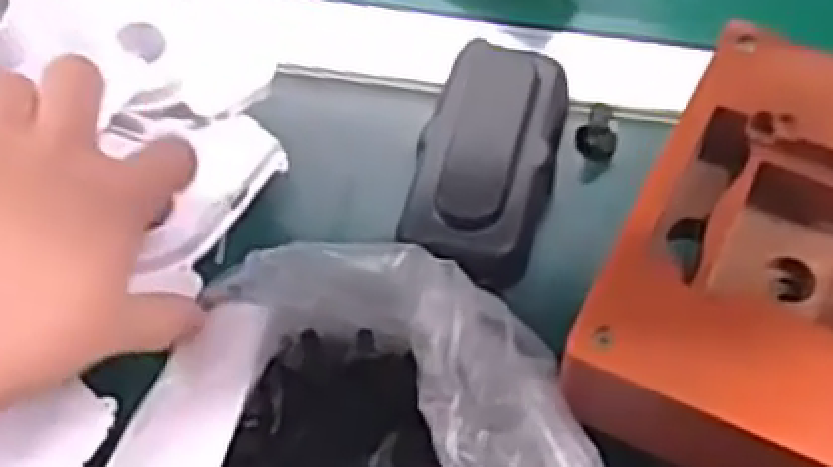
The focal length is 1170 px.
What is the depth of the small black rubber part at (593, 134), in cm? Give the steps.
Edge pixels: (595, 105), (595, 163)
True size ~ 2.4 cm
Size in pixels = 163 - 105 = 58 px
Depth = focal length * true size / size in pixels = 1170 * 2.4 / 58 = 48.4 cm
